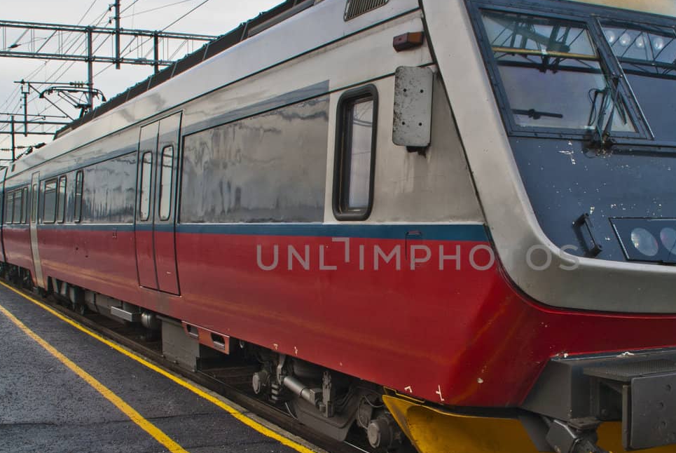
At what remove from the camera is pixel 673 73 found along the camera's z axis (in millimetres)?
4262

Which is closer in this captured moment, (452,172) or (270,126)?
(452,172)

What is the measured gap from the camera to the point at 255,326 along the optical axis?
6.03m

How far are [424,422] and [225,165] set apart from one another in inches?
125

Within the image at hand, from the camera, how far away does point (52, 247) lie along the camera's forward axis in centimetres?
1484

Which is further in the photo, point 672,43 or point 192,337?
point 192,337

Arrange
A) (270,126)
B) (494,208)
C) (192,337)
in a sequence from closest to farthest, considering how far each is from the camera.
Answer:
(494,208), (270,126), (192,337)

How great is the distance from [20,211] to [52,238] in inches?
187

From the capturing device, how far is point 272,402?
7277mm

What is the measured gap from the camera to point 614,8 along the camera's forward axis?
4.32 m

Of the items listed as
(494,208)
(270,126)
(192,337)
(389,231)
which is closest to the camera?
(494,208)

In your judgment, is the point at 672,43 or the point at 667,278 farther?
the point at 672,43

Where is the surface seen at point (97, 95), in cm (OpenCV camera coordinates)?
(-821, -448, 2810)

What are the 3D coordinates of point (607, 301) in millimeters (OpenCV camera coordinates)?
(1224, 338, 3446)

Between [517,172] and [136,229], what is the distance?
6.35 meters

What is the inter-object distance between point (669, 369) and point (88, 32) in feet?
78.4

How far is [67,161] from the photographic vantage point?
13.7 metres

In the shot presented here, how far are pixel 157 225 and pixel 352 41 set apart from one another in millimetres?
4172

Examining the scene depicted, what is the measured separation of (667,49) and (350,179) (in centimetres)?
198

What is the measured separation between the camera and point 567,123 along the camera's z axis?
3.80 m

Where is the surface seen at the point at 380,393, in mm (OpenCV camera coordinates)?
(265, 1028, 4800)

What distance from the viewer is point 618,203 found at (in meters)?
3.62

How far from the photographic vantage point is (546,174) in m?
3.56
